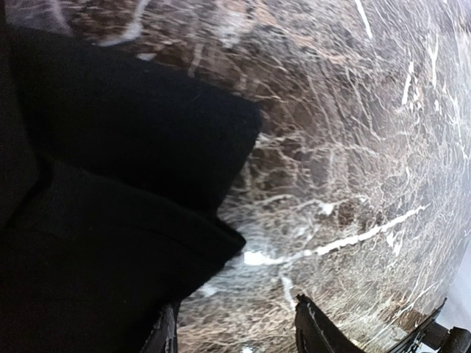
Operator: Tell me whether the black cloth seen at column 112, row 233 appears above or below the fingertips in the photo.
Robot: Above
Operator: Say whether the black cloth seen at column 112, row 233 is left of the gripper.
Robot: Yes
